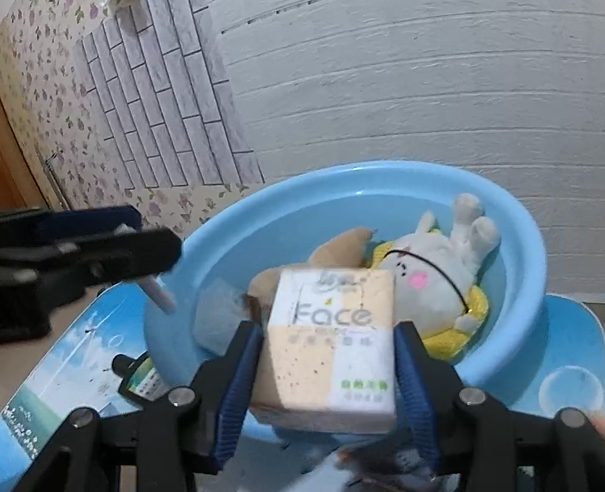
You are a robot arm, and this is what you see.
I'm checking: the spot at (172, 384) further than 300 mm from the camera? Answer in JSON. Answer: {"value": false}
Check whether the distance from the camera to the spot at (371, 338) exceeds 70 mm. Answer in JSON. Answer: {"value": true}
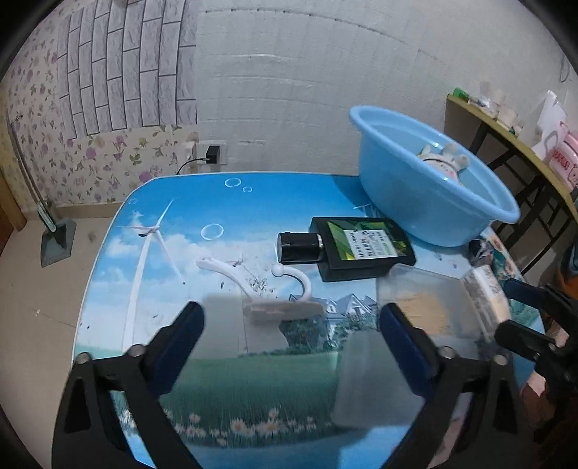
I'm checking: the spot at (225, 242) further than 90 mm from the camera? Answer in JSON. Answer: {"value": true}
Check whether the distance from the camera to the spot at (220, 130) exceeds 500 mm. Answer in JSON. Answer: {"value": true}
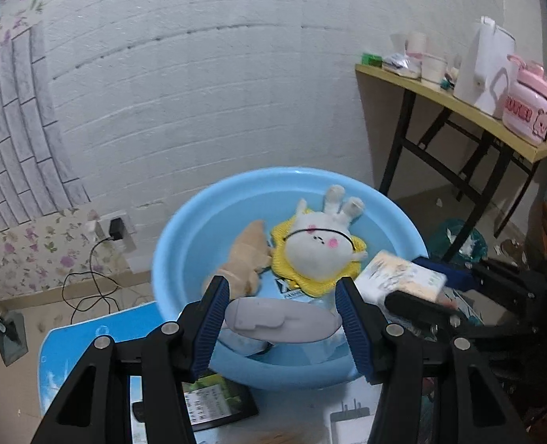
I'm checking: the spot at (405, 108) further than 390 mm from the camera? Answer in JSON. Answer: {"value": true}
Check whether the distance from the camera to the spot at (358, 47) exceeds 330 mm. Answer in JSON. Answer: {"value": true}
